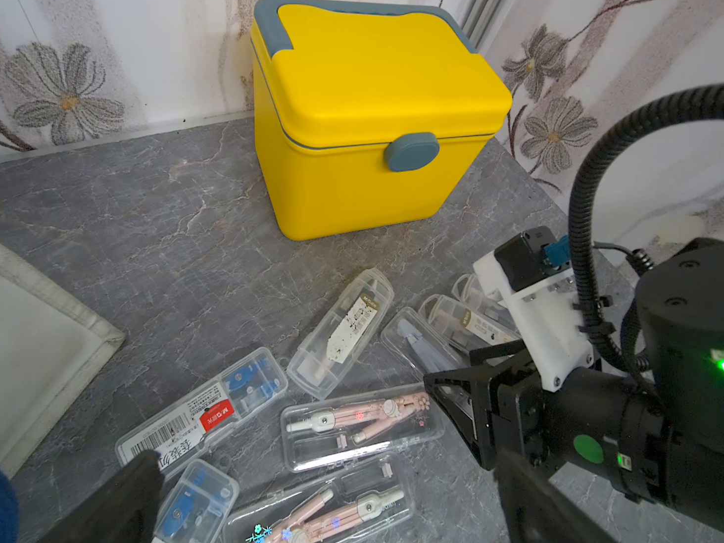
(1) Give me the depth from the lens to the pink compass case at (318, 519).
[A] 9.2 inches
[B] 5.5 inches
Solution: A
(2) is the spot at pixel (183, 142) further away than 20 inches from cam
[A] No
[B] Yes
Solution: A
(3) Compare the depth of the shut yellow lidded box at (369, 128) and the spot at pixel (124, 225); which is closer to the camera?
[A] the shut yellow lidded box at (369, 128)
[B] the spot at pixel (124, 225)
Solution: A
